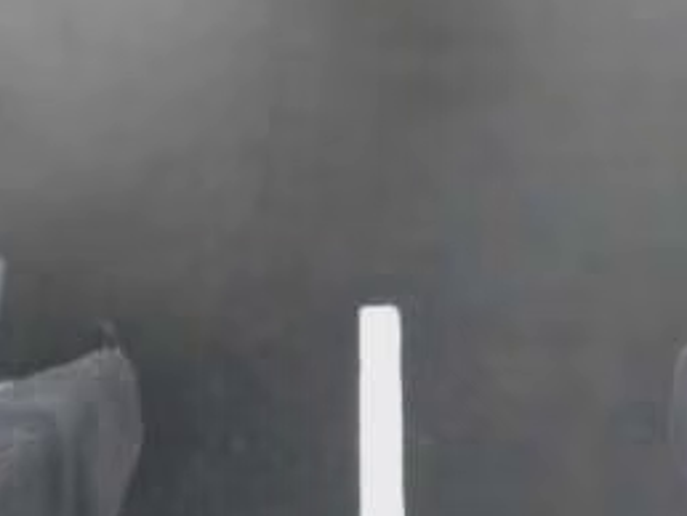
### How far away from the viewer does the surface at column 536, row 38 sit? [mm]
482 mm

### What is the distance between the surface at column 632, row 142 and the surface at column 501, row 9, measured point to point? [mm]
60 mm

### What distance is the surface at column 680, row 184 from the camera at? [mm]
450 mm

### The surface at column 661, row 323 closer than the surface at column 501, row 9?
yep

### Estimate the true distance between the surface at column 283, row 91 and the surface at column 91, row 129. [mm]
54 mm

### Checking: how far is the surface at column 283, row 91 from my camera right now? [mm]
475 mm

### Estimate how far from the lens the surface at column 632, row 142 is. [mm]
459 mm

### How far from the camera would you say the surface at column 91, row 129 is? [mm]
470 mm

